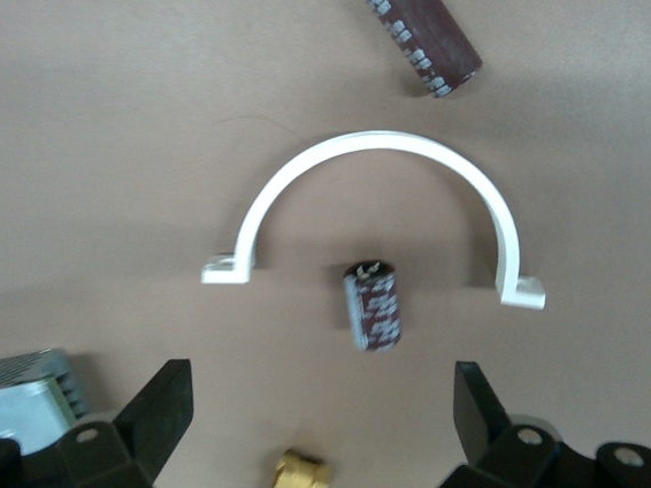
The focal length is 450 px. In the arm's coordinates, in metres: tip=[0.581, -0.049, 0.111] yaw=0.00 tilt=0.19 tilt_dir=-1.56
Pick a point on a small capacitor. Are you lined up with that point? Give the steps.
Small capacitor: pixel (373, 304)
Spot straight below the gripper: (333, 265)
Offset right in the image: about 0.023 m
Offset up in the image: about -0.013 m
Image right, in the arm's axes = (cos(yaw), sin(yaw)) = (cos(0.00), sin(0.00)) = (1.000, 0.000)
Image up, in the arm's axes = (-sin(yaw), cos(yaw)) = (0.000, 1.000)
Move = offset right * image right + offset up * image up = 0.023 * (1.000, 0.000) + (-0.013) * (0.000, 1.000) = (0.023, -0.013) m
Target = tip + move = (0.581, -0.049) + (0.023, -0.013) = (0.604, -0.062) m
Distance to move = sqrt(0.023^2 + (-0.013)^2) = 0.026 m
Lined up (within 0.02 m)? 0.026 >= 0.02, so no
